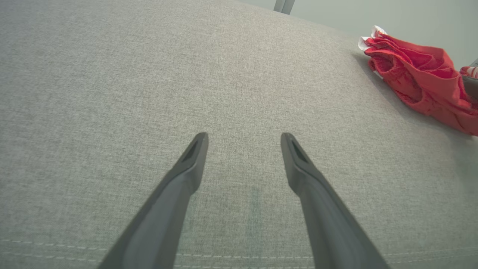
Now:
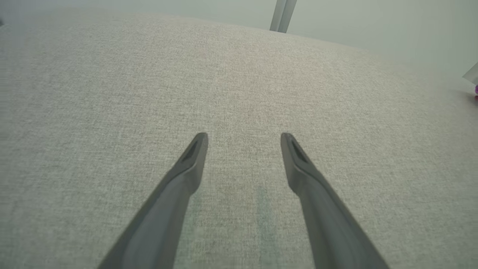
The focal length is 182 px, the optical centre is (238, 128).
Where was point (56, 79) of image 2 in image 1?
[80, 20]
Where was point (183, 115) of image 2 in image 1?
[184, 55]
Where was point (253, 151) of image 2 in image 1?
[239, 85]
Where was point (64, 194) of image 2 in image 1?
[89, 93]
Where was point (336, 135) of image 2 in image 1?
[311, 85]
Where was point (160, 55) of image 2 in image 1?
[168, 13]
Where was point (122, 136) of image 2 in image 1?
[135, 62]
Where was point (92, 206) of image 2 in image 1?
[110, 102]
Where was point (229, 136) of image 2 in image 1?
[221, 73]
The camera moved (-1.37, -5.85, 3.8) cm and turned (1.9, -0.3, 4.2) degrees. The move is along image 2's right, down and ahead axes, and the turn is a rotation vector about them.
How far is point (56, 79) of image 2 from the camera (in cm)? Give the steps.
Match in image 1: (80, 20)
Lens distortion: too large to triangulate
Depth by eye: about 17.2 cm
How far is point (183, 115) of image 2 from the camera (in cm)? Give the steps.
Match in image 1: (184, 55)
Lens distortion: small
Corrected for the turn = (184, 55) rotated by (-1.9, 0.3, -4.2) degrees = (181, 66)
Disparity in y = 66 - 115 = -49 px
Pixels from centre = 66 - 128 = -62 px
Depth = (focal length * move down - pixels from centre * move ahead) / disparity = (182 * (-5.85) - (-62) * 3.8) / (-49) = (-1064.7 - (-235.6)) / (-49) = -829.1 / (-49) = 16.9 cm
